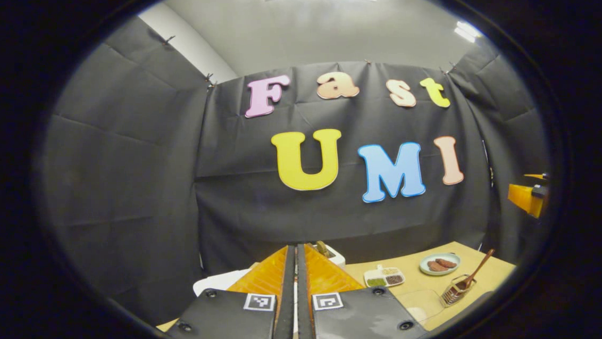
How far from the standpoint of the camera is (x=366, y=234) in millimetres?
741

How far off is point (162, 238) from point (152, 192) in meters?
0.278

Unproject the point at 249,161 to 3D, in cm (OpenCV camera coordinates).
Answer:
(-29.0, -5.1, 91.8)

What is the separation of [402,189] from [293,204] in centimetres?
56.0

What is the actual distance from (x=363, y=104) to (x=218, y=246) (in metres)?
1.275

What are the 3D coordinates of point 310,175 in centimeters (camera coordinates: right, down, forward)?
(4.9, 3.6, 83.6)

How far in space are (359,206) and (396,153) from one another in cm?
36.2

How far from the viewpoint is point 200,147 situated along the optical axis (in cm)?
101.8

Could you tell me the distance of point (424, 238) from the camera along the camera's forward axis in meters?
0.674

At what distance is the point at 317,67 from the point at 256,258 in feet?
4.727

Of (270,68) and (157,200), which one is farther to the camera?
(270,68)

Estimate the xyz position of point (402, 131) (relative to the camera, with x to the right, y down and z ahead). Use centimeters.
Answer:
(55.6, -23.8, 79.1)

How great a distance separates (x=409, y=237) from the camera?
0.694 metres

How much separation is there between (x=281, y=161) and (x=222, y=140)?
45.6 cm

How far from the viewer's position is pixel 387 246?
711mm

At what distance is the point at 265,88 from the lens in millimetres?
1041

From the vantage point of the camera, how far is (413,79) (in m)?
0.828

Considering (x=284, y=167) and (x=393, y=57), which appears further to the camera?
(x=393, y=57)

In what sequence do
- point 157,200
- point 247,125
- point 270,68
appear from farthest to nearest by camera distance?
point 270,68 > point 247,125 > point 157,200

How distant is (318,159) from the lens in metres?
0.852

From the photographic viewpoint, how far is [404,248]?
2.266ft

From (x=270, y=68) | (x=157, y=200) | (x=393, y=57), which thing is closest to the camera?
(x=157, y=200)

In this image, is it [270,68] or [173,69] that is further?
[270,68]
